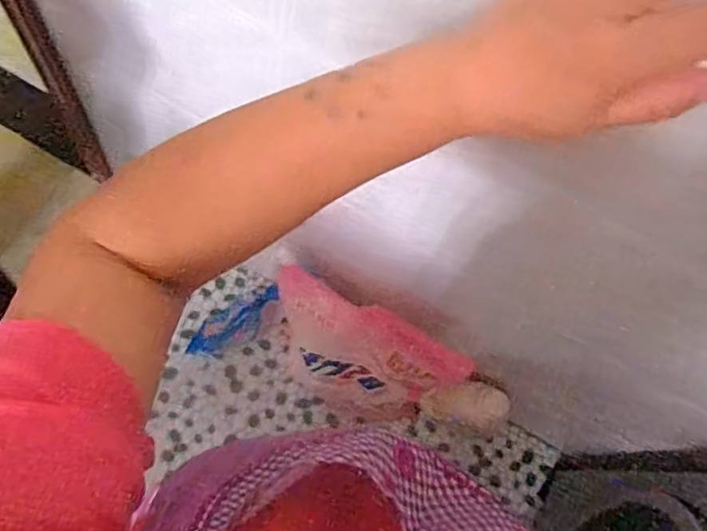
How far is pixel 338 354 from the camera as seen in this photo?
1.233 metres

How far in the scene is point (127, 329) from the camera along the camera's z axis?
0.996ft

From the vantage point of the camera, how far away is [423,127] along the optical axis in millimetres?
296

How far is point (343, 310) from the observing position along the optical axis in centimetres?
124.2

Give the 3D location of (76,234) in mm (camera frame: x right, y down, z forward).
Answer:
(-135, -15, 297)

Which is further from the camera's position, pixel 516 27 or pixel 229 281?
pixel 229 281

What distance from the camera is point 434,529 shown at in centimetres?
30.8

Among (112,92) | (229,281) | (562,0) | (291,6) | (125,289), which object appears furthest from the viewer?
(229,281)

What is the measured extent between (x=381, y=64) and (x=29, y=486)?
0.797ft

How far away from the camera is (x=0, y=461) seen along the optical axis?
0.254 m

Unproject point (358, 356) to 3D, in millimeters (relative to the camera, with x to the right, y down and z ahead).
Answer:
(9, 177, 1217)

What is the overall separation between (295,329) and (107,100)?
2.014ft

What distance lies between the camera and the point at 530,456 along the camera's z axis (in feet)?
4.355

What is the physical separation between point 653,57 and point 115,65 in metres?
0.692

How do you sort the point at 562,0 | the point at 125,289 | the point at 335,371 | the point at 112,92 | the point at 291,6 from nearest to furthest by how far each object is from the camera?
1. the point at 562,0
2. the point at 125,289
3. the point at 291,6
4. the point at 112,92
5. the point at 335,371

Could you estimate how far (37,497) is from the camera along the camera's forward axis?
26.6cm

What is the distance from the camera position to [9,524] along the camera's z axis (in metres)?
0.257

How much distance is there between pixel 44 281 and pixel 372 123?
174 mm

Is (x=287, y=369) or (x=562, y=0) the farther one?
(x=287, y=369)

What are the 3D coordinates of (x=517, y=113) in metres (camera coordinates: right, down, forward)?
(0.075, -0.069, 0.278)
